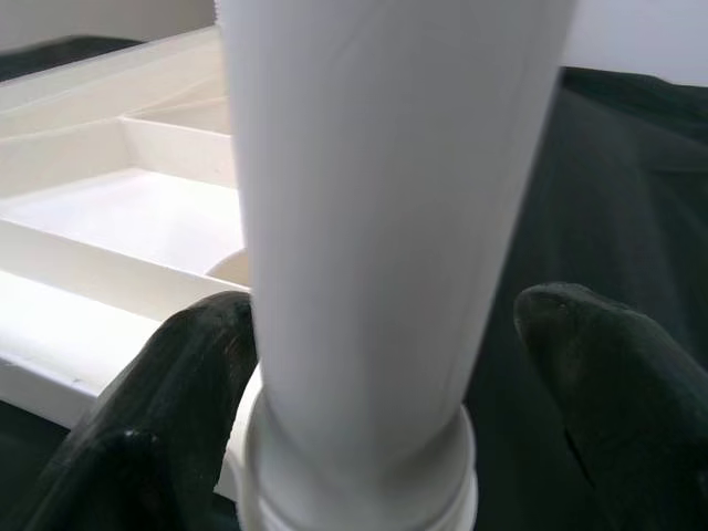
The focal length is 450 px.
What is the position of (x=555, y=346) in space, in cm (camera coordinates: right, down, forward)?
(3.9, 1.7, 8.5)

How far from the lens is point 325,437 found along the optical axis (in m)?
0.07

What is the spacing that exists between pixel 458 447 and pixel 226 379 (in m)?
0.04

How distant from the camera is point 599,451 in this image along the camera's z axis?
0.224ft

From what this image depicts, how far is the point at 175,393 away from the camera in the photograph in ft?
0.20

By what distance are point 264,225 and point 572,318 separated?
0.06 metres

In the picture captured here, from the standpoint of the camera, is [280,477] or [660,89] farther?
[660,89]

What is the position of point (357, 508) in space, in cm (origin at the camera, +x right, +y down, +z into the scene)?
(0.1, 4.2, 7.6)

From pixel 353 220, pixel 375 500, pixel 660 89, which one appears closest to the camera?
pixel 353 220

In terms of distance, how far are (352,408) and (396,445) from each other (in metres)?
0.01

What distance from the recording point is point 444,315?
60 mm

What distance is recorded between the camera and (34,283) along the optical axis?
0.17m

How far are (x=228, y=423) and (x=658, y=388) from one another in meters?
0.07

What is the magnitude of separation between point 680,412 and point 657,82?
1.683ft

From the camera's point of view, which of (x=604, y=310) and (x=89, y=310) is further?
(x=89, y=310)

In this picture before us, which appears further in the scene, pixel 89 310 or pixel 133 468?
pixel 89 310

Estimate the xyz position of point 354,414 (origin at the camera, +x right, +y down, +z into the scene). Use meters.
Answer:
(0.000, 0.023, 0.066)

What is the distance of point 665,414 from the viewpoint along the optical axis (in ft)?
0.19

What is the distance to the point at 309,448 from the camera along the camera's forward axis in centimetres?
7.5

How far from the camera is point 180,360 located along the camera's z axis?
66 mm

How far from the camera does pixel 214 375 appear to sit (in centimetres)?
6.9

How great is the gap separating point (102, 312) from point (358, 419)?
13.1 cm

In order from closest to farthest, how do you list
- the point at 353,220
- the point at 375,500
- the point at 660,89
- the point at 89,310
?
the point at 353,220, the point at 375,500, the point at 89,310, the point at 660,89
